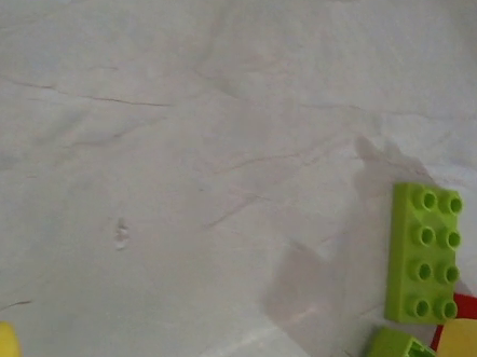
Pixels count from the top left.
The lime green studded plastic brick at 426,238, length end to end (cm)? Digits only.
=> 6.1
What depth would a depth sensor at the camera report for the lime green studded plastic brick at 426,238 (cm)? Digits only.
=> 19.2
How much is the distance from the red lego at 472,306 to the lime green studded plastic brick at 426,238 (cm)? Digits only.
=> 3.8
